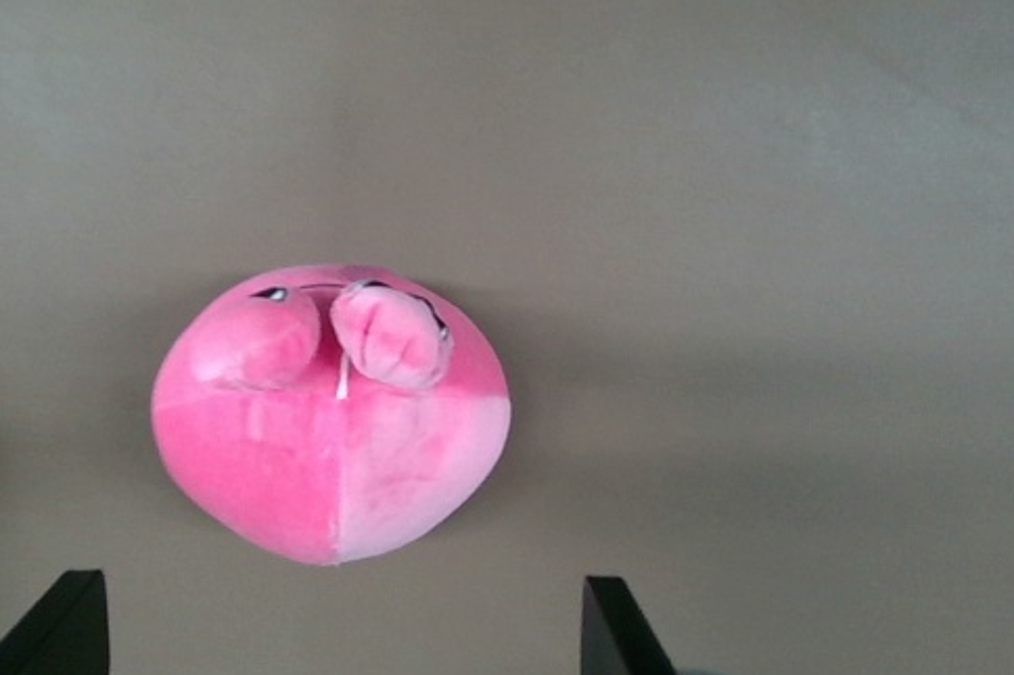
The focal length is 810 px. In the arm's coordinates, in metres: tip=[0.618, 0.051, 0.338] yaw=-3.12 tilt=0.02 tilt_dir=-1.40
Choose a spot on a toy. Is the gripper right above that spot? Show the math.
Toy: pixel (329, 404)
Where the gripper would land: (379, 389)
Offset right in the picture ≈ -0.022 m
Offset up in the picture ≈ -0.006 m
Picture right, in the arm's axes = (cos(yaw), sin(yaw)) = (cos(-3.12), sin(-3.12)) = (-1.000, -0.022)
Picture up, in the arm's axes = (-sin(yaw), cos(yaw)) = (0.022, -1.000)
Move = offset right × picture right + offset up × picture up = -0.022 × (-1.000, -0.022) + (-0.006) × (0.022, -1.000) = (0.022, 0.006) m
Goal = tip + move = (0.618, 0.051) + (0.022, 0.006) = (0.640, 0.057) m
Length of the move = √(0.022² + 0.006²) = 0.023 m
Lined up (within 0.02 m)? 0.023 ≥ 0.02, so no
